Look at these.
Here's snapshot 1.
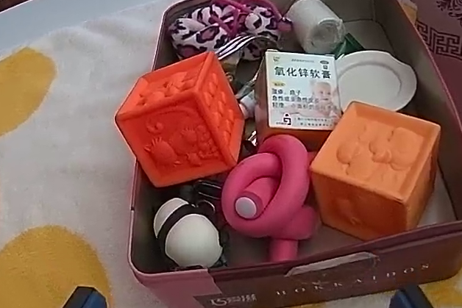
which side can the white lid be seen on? Right.
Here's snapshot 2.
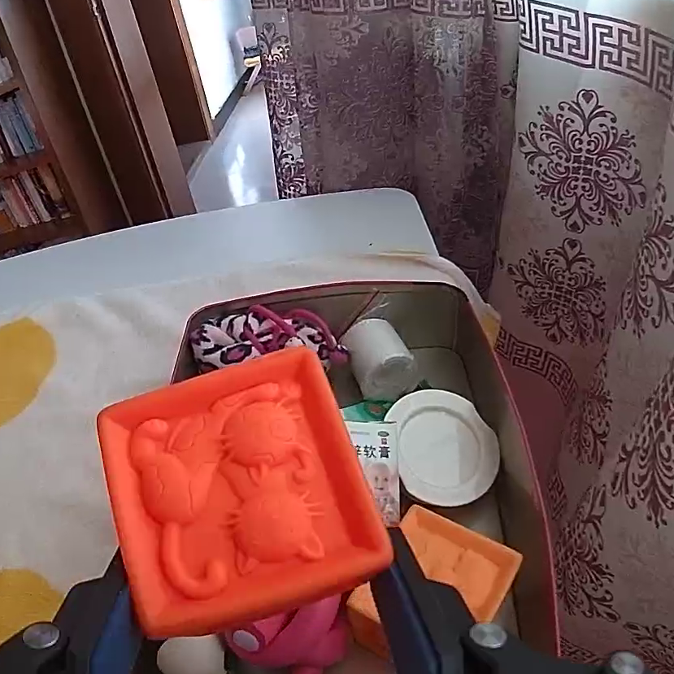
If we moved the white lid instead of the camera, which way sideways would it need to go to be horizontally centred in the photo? Left.
